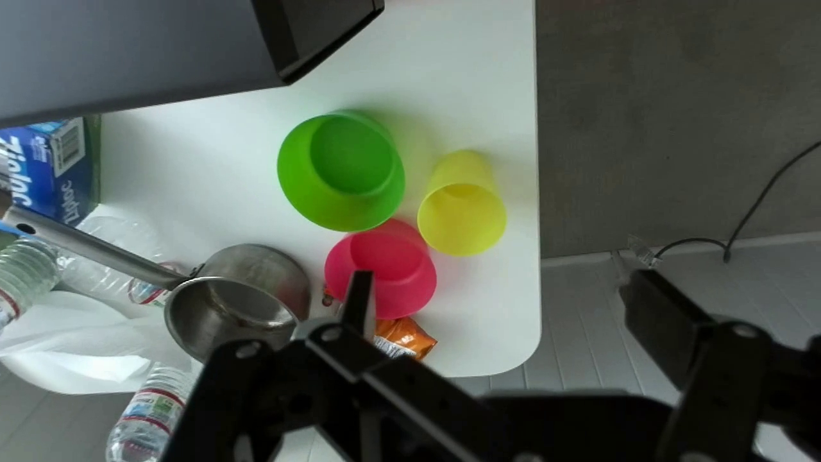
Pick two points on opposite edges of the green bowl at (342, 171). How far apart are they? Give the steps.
Real size ≈ 11.5 cm
Edge pixels: (326, 114), (355, 231)
Size in pixels = sqrt((355 - 326)^2 + (231 - 114)^2) = 121 px
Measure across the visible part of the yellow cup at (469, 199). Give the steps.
Real size ≈ 9.7 cm
Edge pixels: (449, 254), (484, 159)
Size in pixels = sqrt((484 - 449)^2 + (254 - 159)^2) = 101 px
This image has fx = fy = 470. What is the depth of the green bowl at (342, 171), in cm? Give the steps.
Depth = focal length * real size / size in pixels = 470 * 11.5 / 121 = 44.7 cm
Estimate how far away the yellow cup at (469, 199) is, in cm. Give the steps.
Depth = focal length * real size / size in pixels = 470 * 9.7 / 101 = 45.1 cm
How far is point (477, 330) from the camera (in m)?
0.589
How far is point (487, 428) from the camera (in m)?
0.075
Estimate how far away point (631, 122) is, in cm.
119.0
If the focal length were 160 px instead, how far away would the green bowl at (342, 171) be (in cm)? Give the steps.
Depth = focal length * real size / size in pixels = 160 * 11.5 / 121 = 15.2 cm
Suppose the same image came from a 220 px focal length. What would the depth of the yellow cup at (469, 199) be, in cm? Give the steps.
Depth = focal length * real size / size in pixels = 220 * 9.7 / 101 = 21.1 cm
